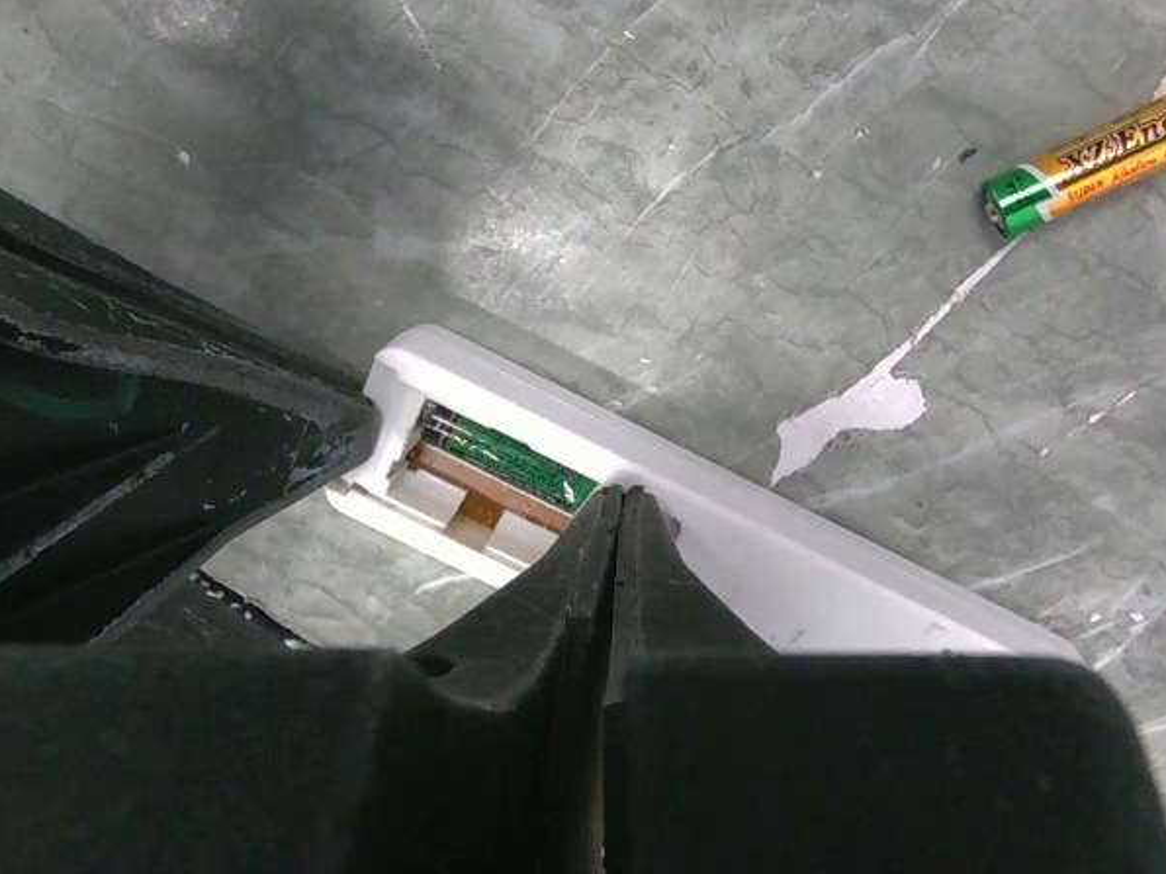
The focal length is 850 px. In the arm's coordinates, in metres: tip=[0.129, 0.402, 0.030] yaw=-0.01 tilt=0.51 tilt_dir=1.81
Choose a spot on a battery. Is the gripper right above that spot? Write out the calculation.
Battery: at (1031, 194)
Spot straight below the gripper: (639, 456)
Error right in the image ≈ 0.064 m
Error up in the image ≈ 0.054 m
Image right, in the arm's axes = (cos(yaw), sin(yaw)) = (cos(-0.01), sin(-0.01)) = (1.000, -0.010)
Image up, in the arm's axes = (-sin(yaw), cos(yaw)) = (0.010, 1.000)
Move = error right × image right + error up × image up = 0.064 × (1.000, -0.010) + 0.054 × (0.010, 1.000) = (0.065, 0.053) m
Target = tip + move = (0.129, 0.402) + (0.065, 0.053) = (0.194, 0.455) m
Length of the move = √(0.065² + 0.053²) = 0.084 m
Lined up (within 0.02 m)? 0.084 ≥ 0.02, so no
